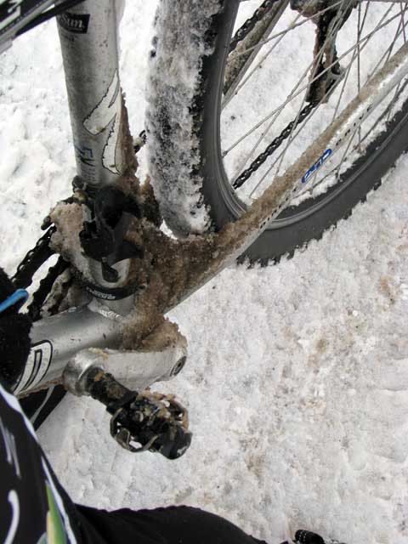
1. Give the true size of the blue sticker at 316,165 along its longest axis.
Measured along its longest side, the blue sticker at 316,165 is about 4.3 centimeters.
